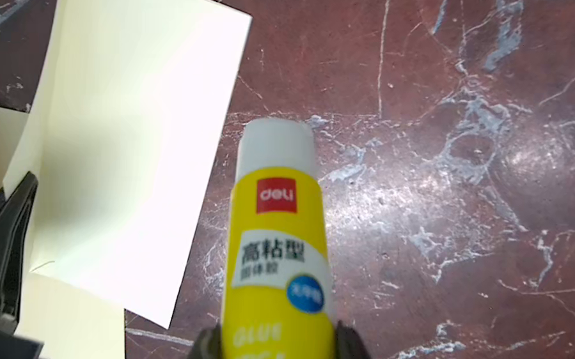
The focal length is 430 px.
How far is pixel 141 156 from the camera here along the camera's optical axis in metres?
0.279

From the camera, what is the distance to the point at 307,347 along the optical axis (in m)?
0.088

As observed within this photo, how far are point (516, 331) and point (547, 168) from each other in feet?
0.314

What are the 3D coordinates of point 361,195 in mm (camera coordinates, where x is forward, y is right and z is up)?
(254, 42, -7)

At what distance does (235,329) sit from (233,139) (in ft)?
0.576

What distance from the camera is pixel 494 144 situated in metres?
0.226

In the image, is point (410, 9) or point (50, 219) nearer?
point (410, 9)

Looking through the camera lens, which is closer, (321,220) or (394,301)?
(321,220)

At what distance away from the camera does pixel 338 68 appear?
227 millimetres

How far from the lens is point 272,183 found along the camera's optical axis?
0.364ft

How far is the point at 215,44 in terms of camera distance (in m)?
0.236

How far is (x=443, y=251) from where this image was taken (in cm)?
25.8

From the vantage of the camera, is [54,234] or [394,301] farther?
[54,234]

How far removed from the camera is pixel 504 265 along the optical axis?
253 millimetres

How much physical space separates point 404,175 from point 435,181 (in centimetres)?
1.6

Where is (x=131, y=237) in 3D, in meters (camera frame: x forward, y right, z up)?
(0.308, -0.109, -0.035)

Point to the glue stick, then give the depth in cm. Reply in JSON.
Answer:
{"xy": [279, 230], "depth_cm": 10.2}

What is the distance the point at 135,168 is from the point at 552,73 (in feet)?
0.798
